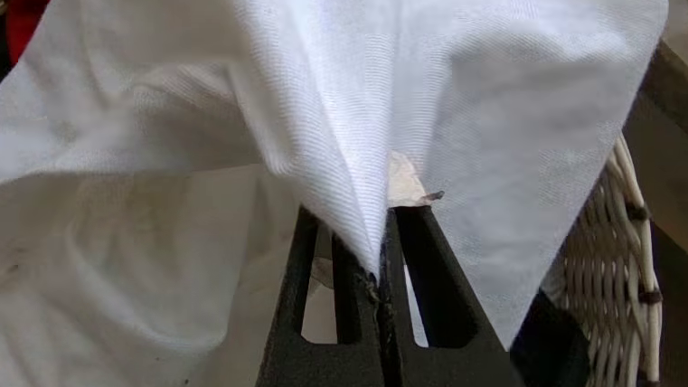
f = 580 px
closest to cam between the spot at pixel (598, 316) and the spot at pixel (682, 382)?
The spot at pixel (598, 316) is closer to the camera.
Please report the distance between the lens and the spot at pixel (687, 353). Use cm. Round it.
The depth is 62 cm.
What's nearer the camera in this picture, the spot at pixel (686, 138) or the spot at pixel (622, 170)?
The spot at pixel (622, 170), I think.
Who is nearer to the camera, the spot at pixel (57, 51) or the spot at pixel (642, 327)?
the spot at pixel (57, 51)
